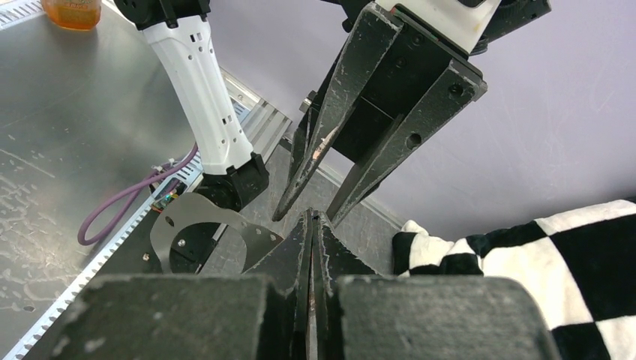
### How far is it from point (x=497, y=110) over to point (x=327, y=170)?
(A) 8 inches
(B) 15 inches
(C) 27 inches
B

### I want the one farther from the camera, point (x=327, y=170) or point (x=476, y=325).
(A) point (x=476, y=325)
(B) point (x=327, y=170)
B

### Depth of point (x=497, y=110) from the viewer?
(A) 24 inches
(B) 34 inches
A

